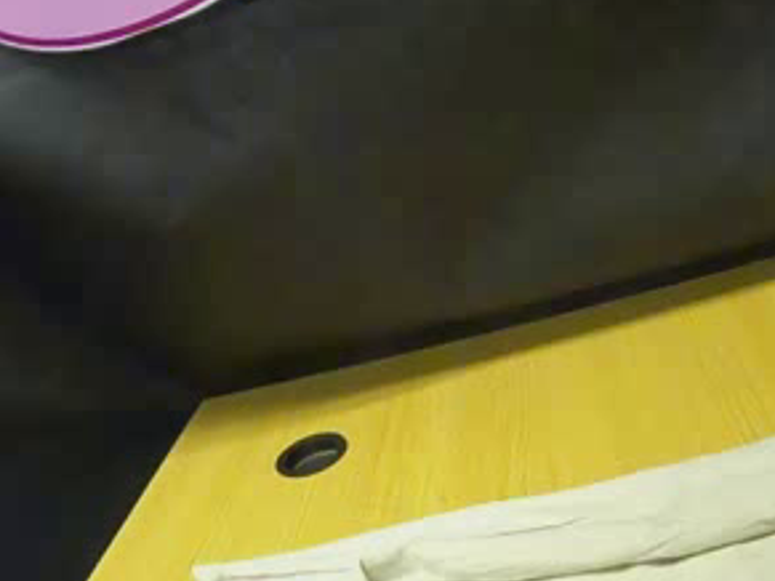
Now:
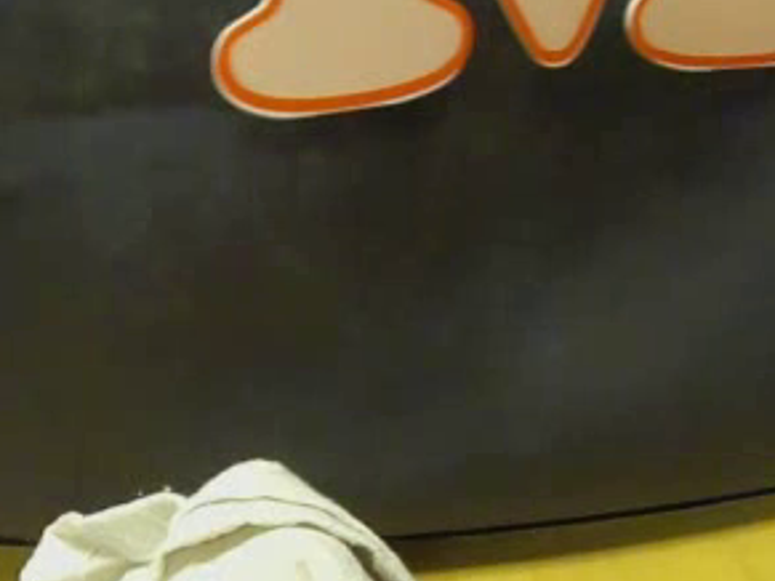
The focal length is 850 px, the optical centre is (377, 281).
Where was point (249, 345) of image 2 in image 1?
[575, 97]
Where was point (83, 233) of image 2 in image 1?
[438, 28]
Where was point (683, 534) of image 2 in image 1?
out of view
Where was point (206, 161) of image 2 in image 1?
out of view
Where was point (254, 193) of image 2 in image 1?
out of view
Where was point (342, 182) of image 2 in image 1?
out of view
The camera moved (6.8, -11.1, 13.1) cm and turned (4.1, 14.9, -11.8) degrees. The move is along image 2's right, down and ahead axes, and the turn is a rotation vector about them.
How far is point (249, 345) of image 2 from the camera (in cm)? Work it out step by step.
Match in image 1: (575, 97)
Lens distortion: too large to triangulate
Estimated depth ≈ 39.3 cm
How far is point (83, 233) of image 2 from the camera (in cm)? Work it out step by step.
Match in image 1: (438, 28)
Lens distortion: too large to triangulate
Estimated depth ≈ 35.2 cm
